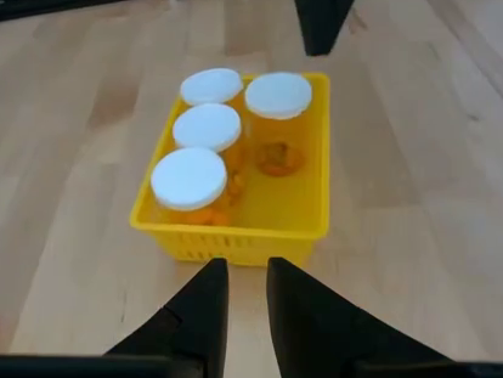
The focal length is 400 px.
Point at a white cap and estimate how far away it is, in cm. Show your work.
Location: (190, 171)
Opposite edges: (152, 188), (225, 170)
Span in the image = sqrt((225 - 152)**2 + (188 - 170)**2) = 75 px
True span ~ 4.4 cm
Depth = focal length * true span / span in the image = 400 * 4.4 / 75 = 23.5 cm
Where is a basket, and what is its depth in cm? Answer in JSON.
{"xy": [282, 213], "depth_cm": 28.2}
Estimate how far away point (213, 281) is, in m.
0.087
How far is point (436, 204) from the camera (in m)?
0.268
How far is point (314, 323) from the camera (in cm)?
6.9
